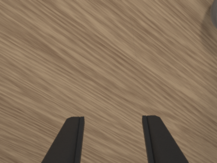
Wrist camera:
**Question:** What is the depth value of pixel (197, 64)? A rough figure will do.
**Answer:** 45 cm from the camera.

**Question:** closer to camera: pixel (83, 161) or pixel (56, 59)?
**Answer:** Going with pixel (56, 59).

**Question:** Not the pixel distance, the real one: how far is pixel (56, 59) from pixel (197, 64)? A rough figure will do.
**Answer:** 24 cm

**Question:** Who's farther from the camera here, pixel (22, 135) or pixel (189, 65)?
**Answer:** Pixel (22, 135), I'd say.

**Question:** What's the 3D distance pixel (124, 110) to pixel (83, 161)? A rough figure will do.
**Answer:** The distance is about 16 cm.

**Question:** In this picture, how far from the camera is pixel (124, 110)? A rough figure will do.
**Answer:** Maybe 50 cm.

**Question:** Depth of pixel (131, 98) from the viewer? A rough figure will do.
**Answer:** Pixel (131, 98) sits about 48 cm away.

